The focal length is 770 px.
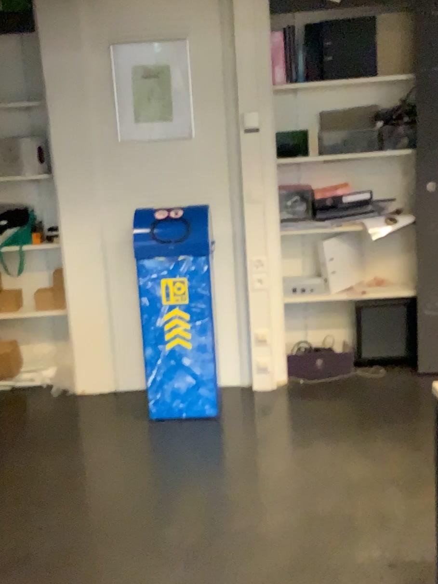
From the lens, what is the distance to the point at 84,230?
427 cm

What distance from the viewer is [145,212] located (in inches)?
152

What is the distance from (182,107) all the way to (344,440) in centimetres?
191

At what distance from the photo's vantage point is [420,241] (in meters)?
4.31

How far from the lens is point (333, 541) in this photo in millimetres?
2771

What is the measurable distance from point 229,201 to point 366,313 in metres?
1.09

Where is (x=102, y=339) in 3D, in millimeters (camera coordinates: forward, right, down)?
(4398, -663, 267)

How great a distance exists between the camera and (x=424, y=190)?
13.9 ft

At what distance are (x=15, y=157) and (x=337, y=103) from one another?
188 centimetres

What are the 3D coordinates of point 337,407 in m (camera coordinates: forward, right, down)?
(4.08, 0.62, 0.60)

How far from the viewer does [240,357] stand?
14.2ft

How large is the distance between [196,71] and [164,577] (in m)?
2.59

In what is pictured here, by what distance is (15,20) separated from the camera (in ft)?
12.9

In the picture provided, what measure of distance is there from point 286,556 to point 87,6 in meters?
2.90

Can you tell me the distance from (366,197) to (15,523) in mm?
2592

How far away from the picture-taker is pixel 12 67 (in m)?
4.41

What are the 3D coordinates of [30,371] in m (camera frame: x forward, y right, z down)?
(4.73, -1.16, 0.49)

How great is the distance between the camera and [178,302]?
3.85 m
